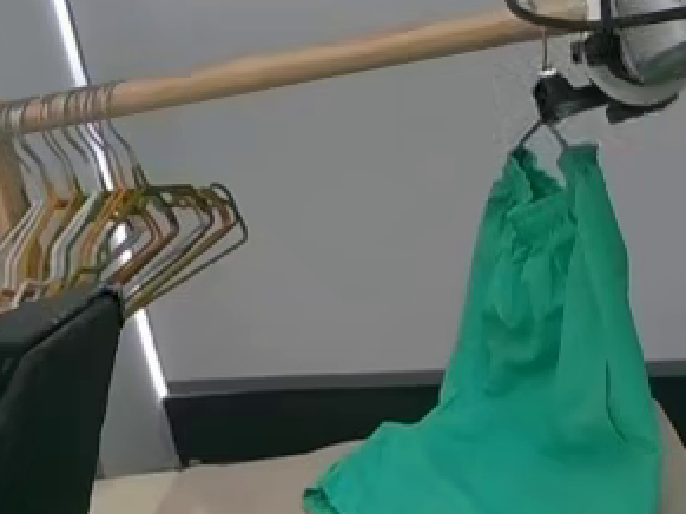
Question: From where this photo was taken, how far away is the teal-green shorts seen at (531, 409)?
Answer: 66.1cm

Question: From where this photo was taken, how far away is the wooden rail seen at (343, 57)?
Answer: 68.0cm

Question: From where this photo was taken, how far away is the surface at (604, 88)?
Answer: 50.5cm

